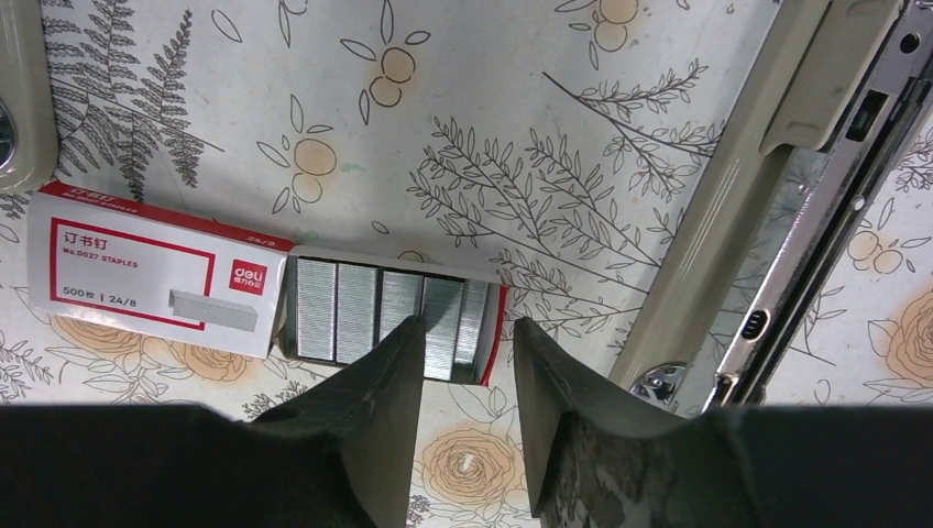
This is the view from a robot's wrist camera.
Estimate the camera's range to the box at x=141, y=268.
From the viewpoint of this photo, the box at x=141, y=268 is 140 mm away.
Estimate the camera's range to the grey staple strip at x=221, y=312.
From the viewpoint of this photo, the grey staple strip at x=221, y=312 is 148 mm away.
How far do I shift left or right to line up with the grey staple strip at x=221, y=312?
The left/right displacement of the grey staple strip at x=221, y=312 relative to the tool tip is 77 mm left.
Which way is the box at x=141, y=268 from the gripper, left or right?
To reach the box at x=141, y=268, the hand has to go left.
